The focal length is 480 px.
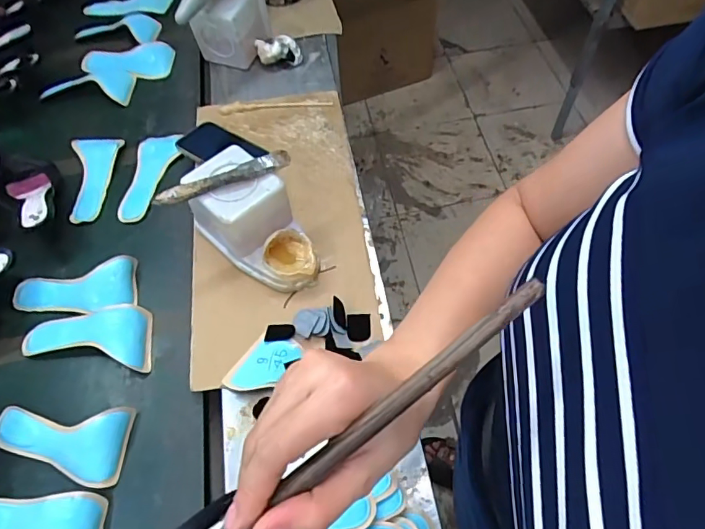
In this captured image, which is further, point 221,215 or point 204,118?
point 204,118

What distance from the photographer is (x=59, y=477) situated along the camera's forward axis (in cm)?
57.5

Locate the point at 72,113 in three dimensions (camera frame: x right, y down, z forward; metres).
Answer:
(-0.545, -0.295, 0.939)

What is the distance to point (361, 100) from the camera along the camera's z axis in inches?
75.72

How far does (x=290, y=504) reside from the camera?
217 millimetres

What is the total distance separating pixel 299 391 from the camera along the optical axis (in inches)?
9.08

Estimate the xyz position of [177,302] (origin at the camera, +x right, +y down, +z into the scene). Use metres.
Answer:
(-0.257, 0.056, 0.707)

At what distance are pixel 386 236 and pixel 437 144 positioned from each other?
18.05 inches

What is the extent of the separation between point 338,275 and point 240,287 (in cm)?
14.1

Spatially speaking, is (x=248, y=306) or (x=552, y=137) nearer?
(x=248, y=306)

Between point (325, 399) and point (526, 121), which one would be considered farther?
point (526, 121)

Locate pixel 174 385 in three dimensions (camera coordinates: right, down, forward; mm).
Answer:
(-232, 158, 628)

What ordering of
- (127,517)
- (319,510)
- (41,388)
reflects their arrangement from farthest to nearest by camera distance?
1. (41,388)
2. (127,517)
3. (319,510)

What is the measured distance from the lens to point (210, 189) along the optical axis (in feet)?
2.026

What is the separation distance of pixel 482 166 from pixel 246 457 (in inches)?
65.31

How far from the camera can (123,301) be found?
67.0 centimetres

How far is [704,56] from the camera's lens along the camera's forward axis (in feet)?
0.761

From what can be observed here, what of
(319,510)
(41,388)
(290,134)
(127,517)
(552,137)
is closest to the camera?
(319,510)

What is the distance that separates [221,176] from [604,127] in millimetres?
451

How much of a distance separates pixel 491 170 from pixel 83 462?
1525mm

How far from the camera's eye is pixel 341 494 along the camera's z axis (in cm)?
22.4

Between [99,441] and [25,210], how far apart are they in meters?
0.397

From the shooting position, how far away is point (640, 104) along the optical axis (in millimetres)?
257
